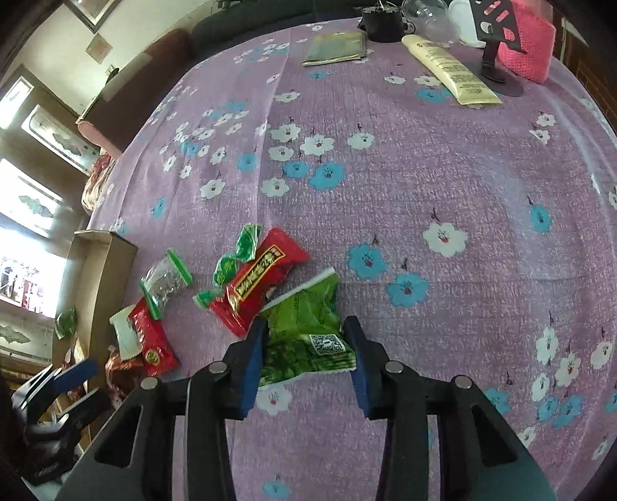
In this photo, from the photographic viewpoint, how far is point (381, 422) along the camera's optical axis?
0.336 feet

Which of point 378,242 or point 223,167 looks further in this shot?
point 223,167

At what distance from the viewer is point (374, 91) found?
0.578 ft

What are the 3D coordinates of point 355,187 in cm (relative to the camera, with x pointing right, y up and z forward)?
(3.3, 4.9, 15.1)

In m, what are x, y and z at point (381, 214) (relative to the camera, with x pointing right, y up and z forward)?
(0.047, 0.029, 0.140)

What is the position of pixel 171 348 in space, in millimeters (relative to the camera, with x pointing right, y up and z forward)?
(-106, -69, 157)

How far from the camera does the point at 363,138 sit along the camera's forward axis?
0.529 ft

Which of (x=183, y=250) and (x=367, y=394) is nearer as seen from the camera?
(x=367, y=394)

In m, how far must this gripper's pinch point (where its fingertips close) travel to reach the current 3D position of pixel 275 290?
0.032

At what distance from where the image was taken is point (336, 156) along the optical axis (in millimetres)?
163

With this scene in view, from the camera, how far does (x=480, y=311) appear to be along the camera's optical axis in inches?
4.04

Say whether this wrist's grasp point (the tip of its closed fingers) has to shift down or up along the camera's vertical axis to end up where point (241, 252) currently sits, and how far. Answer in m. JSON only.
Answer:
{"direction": "up", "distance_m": 0.042}

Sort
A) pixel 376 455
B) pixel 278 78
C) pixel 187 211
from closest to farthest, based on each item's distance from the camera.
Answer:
1. pixel 376 455
2. pixel 187 211
3. pixel 278 78

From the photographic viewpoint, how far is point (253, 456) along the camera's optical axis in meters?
0.115

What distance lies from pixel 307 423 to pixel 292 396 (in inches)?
0.77

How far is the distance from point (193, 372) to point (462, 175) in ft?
0.777

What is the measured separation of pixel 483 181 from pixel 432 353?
0.380 feet

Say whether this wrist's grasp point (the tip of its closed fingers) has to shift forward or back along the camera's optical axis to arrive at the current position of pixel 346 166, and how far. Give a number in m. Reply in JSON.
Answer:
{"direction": "forward", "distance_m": 0.029}

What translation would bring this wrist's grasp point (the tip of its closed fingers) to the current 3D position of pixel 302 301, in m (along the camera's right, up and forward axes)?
(-0.003, 0.016, -0.011)

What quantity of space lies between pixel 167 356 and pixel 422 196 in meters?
0.213

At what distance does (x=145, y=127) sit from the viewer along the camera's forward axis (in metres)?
0.347

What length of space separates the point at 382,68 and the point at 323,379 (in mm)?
297

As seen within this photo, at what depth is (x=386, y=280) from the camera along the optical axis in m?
0.128

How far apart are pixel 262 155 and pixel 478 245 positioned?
177 mm

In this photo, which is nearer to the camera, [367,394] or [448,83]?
[367,394]

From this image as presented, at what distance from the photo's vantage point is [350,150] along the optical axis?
16.1 centimetres

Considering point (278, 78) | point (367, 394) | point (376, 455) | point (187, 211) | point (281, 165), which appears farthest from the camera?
point (278, 78)
